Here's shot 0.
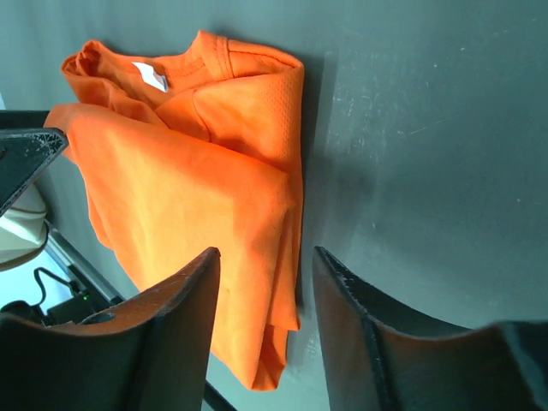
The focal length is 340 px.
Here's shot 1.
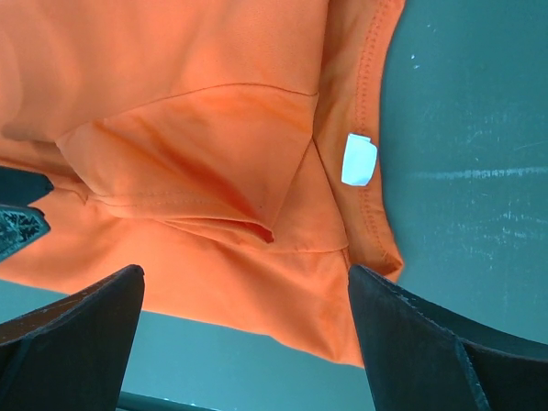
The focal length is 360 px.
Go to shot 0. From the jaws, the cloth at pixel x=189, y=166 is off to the left as seen in the photo.
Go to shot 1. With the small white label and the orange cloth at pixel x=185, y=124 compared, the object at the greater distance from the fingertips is the orange cloth.
